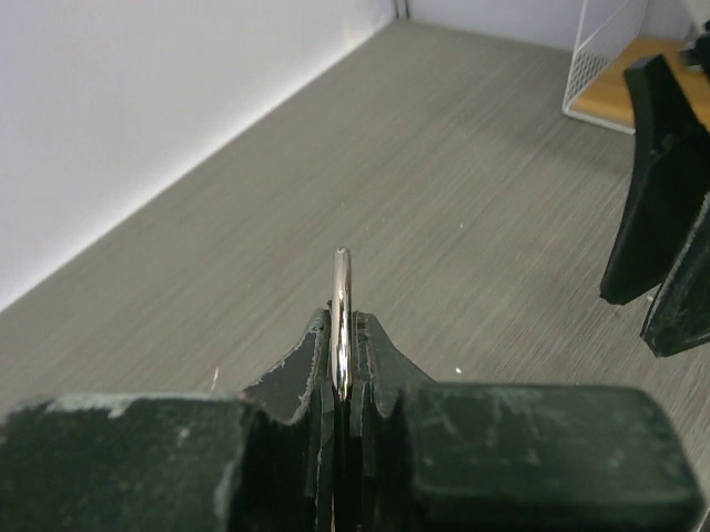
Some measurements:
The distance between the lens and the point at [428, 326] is 0.420 metres.
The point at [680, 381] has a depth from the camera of 0.341 metres.
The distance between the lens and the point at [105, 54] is 0.551 metres.
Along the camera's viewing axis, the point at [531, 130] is 0.558 metres out.
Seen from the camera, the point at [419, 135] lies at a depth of 0.602 metres.
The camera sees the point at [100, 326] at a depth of 0.518 metres.
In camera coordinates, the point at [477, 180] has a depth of 0.525 metres.
